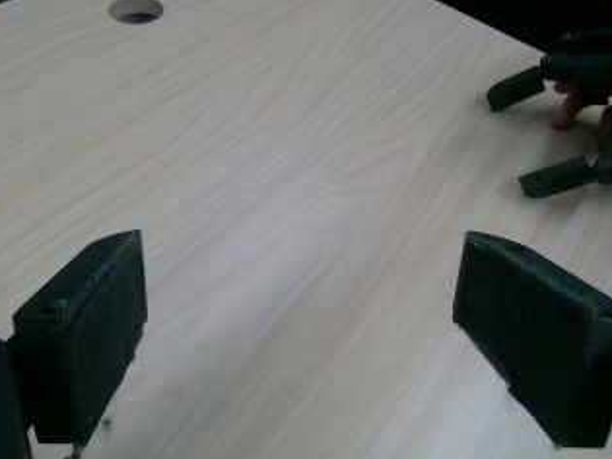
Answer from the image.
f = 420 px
Question: camera to the spot at <282, 436> distance pls
I need it in cm. Round it.
Answer: 21

Question: Report the depth difference of the spot at <309, 323> with respect to the spot at <271, 432>. I need it in cm. Round it.
Answer: 3

Question: What distance separates the spot at <321, 261> from the camera (cm)? Round it.
Answer: 26

Question: Compared with the spot at <189, 329>, is the spot at <32, 127> closer to the camera? (Y/N)
Answer: N

Question: In this picture, how far from the camera is the spot at <337, 403> (cm)? Round it.
Answer: 22

